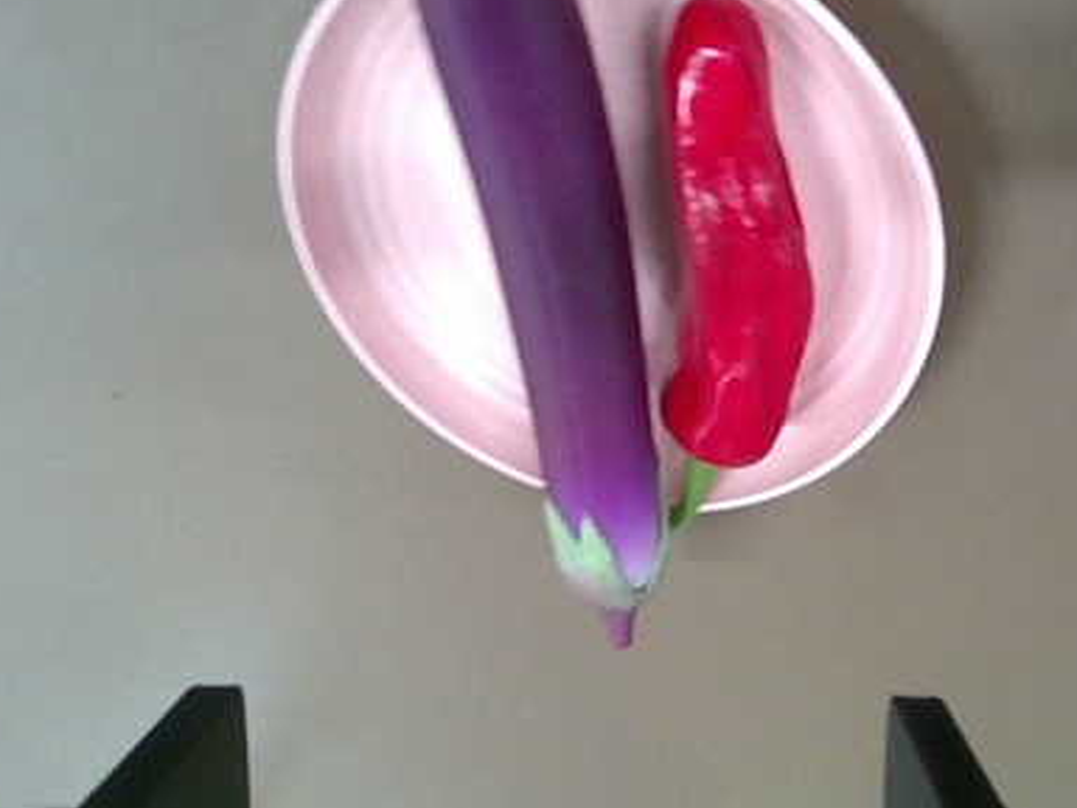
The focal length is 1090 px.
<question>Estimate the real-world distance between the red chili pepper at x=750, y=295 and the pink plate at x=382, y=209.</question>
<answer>Around 13.0 cm</answer>
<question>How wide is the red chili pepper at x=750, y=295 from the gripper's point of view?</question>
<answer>Around 3.2 cm</answer>
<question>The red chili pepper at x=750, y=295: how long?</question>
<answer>Around 12.8 cm</answer>
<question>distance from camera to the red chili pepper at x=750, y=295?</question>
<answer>Around 28.4 cm</answer>
